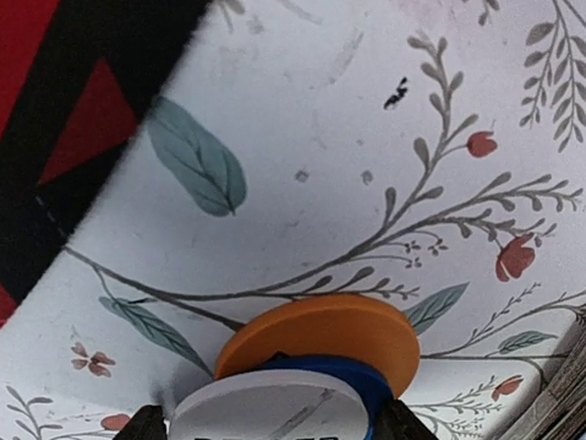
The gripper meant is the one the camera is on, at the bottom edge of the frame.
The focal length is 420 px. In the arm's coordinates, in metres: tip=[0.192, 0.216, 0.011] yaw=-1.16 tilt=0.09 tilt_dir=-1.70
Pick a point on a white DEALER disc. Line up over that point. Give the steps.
White DEALER disc: at (269, 427)
Where the gripper would land: (270, 424)
Offset right in the picture ≈ -0.001 m
Offset up in the picture ≈ 0.008 m
Picture right, in the arm's axes = (cos(yaw), sin(yaw)) = (cos(-1.16), sin(-1.16)) = (0.399, -0.917)
Picture up, in the arm's axes = (-sin(yaw), cos(yaw)) = (0.917, 0.399)
Move = offset right × picture right + offset up × picture up = -0.001 × (0.399, -0.917) + 0.008 × (0.917, 0.399) = (0.007, 0.004) m
Goal = tip + move = (0.192, 0.216) + (0.007, 0.004) = (0.199, 0.220) m
Distance to move = √(0.007² + 0.004²) = 0.008 m
Lined up before the move (within 0.02 m)? 0.008 < 0.02, so yes
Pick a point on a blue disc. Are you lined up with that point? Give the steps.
Blue disc: at (367, 398)
Where the gripper would land: (270, 424)
Offset right in the picture ≈ 0.023 m
Offset up in the picture ≈ 0.010 m
Picture right, in the arm's axes = (cos(yaw), sin(yaw)) = (cos(-1.16), sin(-1.16)) = (0.399, -0.917)
Picture up, in the arm's axes = (-sin(yaw), cos(yaw)) = (0.917, 0.399)
Move = offset right × picture right + offset up × picture up = 0.023 × (0.399, -0.917) + 0.010 × (0.917, 0.399) = (0.018, -0.017) m
Goal = tip + move = (0.192, 0.216) + (0.018, -0.017) = (0.210, 0.199) m
Distance to move = √(0.018² + (-0.017)²) = 0.025 m
Lined up (within 0.02 m)? 0.025 ≥ 0.02, so no
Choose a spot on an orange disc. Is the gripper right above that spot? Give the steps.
Orange disc: at (318, 330)
Where the gripper would land: (270, 424)
Offset right in the picture ≈ 0.011 m
Offset up in the picture ≈ 0.030 m
Picture right, in the arm's axes = (cos(yaw), sin(yaw)) = (cos(-1.16), sin(-1.16)) = (0.399, -0.917)
Picture up, in the arm's axes = (-sin(yaw), cos(yaw)) = (0.917, 0.399)
Move = offset right × picture right + offset up × picture up = 0.011 × (0.399, -0.917) + 0.030 × (0.917, 0.399) = (0.032, 0.002) m
Goal = tip + move = (0.192, 0.216) + (0.032, 0.002) = (0.224, 0.218) m
Distance to move = √(0.032² + 0.002²) = 0.032 m
Lined up (within 0.02 m)? 0.032 ≥ 0.02, so no
